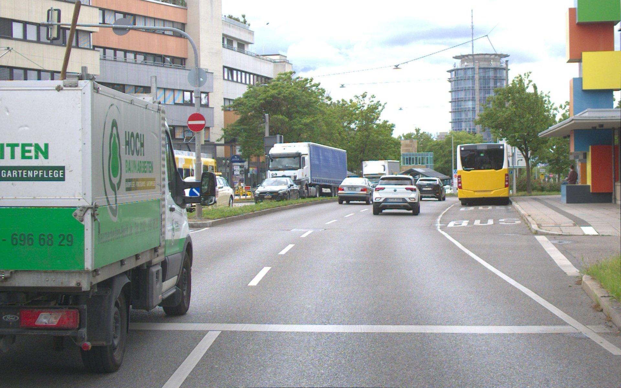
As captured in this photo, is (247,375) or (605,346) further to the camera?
(605,346)

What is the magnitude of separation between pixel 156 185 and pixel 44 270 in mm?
3432

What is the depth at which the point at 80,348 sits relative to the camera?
23.7ft

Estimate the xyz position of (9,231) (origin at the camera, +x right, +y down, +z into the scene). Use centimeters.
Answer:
(-170, 24, 630)

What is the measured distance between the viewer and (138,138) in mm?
8395

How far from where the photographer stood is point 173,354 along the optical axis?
368 inches

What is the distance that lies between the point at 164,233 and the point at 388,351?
7.47 ft

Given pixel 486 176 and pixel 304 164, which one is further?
pixel 304 164

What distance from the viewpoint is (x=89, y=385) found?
737 cm

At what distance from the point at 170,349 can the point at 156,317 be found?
3.58ft

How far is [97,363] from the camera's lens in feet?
25.2

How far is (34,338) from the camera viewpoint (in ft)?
21.8

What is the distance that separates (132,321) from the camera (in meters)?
9.11

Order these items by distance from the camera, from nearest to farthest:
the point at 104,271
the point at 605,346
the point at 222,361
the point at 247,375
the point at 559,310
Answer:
the point at 104,271 → the point at 247,375 → the point at 222,361 → the point at 605,346 → the point at 559,310

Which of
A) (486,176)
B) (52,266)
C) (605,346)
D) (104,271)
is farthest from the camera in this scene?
(486,176)

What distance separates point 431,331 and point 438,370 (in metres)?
2.10

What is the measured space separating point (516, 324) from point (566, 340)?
41.4 inches

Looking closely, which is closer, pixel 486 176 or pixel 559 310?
pixel 559 310

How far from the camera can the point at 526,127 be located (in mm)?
71034

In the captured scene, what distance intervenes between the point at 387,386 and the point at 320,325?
3342 mm

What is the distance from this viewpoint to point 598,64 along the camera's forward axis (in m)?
47.5

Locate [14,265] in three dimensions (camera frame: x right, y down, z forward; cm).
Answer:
(-167, 42, 628)

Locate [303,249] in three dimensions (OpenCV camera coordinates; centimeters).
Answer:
(-10, 116, 2177)
